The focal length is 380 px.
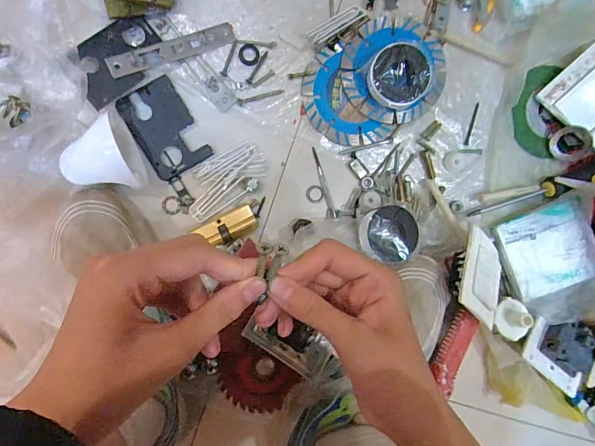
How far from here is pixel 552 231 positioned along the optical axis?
1.381ft

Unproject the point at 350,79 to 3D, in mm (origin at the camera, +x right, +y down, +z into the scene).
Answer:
(54, -150, 401)

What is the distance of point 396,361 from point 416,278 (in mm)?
183

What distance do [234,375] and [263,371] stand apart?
32 millimetres

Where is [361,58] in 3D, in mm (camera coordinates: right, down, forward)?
(66, -172, 399)

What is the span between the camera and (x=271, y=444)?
41.3cm

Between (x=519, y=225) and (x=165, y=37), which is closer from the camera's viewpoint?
(x=165, y=37)

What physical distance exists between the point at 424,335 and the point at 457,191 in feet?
0.533

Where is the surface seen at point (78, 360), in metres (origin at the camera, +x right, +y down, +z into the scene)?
(-0.102, 0.064, 0.174)

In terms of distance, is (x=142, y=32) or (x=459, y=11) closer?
(x=142, y=32)

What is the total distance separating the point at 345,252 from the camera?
0.236m

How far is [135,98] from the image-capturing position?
371mm

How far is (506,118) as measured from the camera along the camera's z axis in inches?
17.01

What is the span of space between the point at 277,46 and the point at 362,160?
147 mm

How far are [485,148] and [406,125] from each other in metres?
0.098

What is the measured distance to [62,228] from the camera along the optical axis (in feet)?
1.100

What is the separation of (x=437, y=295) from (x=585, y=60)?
30.2 cm

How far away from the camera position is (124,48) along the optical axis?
0.358 metres

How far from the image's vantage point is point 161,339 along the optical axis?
0.187 metres

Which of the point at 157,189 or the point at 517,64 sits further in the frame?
the point at 517,64

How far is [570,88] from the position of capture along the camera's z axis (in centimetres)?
42.4
